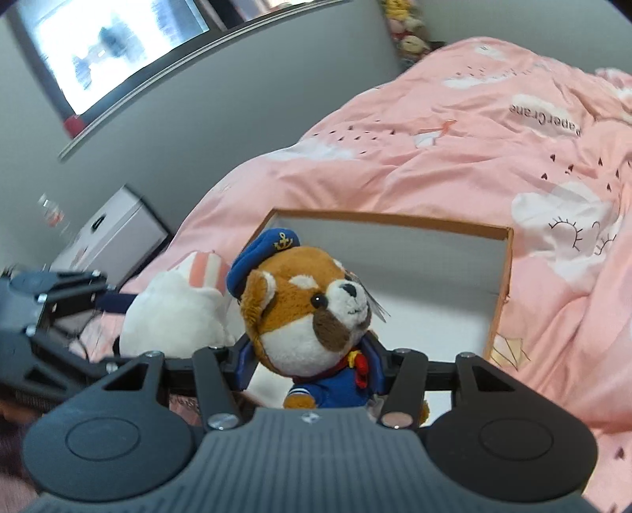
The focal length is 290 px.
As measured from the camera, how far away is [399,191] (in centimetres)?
41.9

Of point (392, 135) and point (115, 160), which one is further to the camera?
point (115, 160)

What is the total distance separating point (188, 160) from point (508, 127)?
1.284 metres

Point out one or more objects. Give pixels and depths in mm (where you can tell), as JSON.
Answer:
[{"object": "white cabinet", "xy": [115, 237], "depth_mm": 680}, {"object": "brown red-panda plush", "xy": [308, 312], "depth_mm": 103}, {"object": "white plush", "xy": [174, 320]}]

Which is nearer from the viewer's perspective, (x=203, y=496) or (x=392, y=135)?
(x=203, y=496)

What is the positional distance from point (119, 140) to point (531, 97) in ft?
4.764

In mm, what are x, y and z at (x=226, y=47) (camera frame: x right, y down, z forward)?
(-429, -1081, 1125)

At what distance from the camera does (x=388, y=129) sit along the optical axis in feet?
1.935

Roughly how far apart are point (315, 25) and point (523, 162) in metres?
1.653

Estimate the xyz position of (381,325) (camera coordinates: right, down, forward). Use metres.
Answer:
(0.083, 0.073, 0.343)

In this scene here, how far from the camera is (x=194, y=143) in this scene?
48.70 inches

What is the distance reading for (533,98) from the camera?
16.21 inches

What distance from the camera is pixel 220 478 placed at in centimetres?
3.9

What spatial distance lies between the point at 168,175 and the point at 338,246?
1155 millimetres

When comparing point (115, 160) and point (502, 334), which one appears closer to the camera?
point (502, 334)

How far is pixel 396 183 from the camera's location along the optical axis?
16.62 inches

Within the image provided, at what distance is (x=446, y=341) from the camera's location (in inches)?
11.39

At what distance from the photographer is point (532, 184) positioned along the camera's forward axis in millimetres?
310
